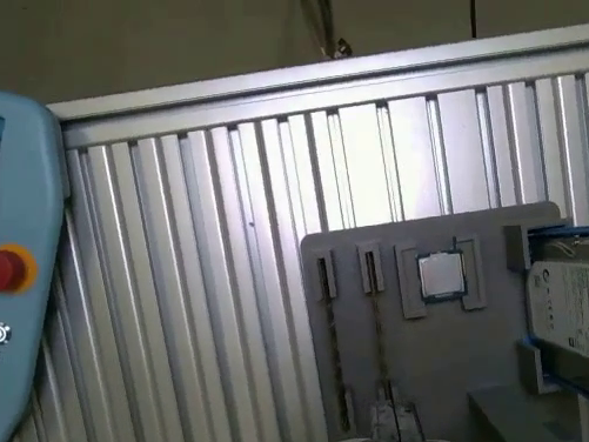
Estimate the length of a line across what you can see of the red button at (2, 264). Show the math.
Physical size ≈ 2.8 cm
Opposite edges: (2, 250), (2, 290)
Size in pixels = 290 − 250 = 40 px
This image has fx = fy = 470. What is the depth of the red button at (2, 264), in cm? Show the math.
Distance = focal length × physical size / size in pixels = 470 × 2.8 / 40 = 32.9 cm
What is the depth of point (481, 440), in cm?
37.9
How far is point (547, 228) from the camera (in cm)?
33.2
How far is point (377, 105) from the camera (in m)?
0.365
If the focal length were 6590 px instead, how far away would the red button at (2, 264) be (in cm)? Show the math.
Distance = focal length × physical size / size in pixels = 6590 × 2.8 / 40 = 461.3 cm
